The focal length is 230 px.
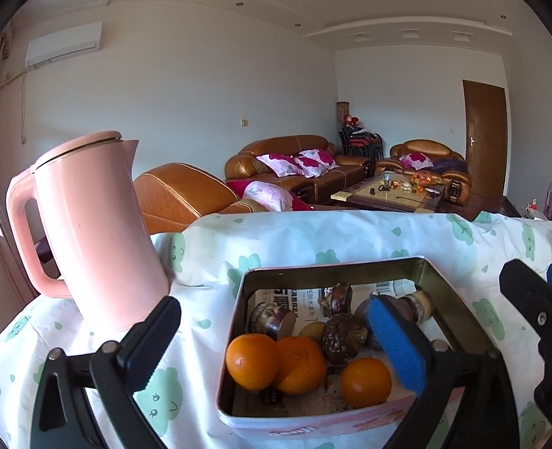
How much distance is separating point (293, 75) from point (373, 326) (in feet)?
12.800

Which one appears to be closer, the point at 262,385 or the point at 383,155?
the point at 262,385

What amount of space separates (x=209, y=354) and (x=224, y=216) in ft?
0.652

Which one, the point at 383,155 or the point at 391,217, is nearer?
the point at 391,217

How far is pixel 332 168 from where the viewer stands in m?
2.947

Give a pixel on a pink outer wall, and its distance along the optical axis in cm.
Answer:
(318, 425), 8.6 cm

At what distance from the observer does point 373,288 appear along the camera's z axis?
0.755 ft

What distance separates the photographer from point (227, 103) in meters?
2.440

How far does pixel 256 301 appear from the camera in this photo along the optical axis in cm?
22.7

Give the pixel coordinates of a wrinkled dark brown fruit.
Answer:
[342,341]

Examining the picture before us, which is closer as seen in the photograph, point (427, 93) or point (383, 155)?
point (427, 93)

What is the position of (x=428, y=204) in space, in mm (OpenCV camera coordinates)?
(1113, -157, 1388)

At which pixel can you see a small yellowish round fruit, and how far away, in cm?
[312,330], 17.1 cm

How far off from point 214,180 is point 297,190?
1.077m

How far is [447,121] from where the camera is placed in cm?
287.4

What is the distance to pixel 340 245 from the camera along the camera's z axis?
267mm

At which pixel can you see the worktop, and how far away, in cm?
[318, 236], 27.4 cm

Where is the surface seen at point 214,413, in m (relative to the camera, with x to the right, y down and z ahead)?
(-0.045, 0.137, 0.118)

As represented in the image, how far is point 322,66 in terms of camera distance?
358.9 centimetres

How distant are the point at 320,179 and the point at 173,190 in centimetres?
174.5

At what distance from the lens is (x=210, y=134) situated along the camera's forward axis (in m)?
2.381
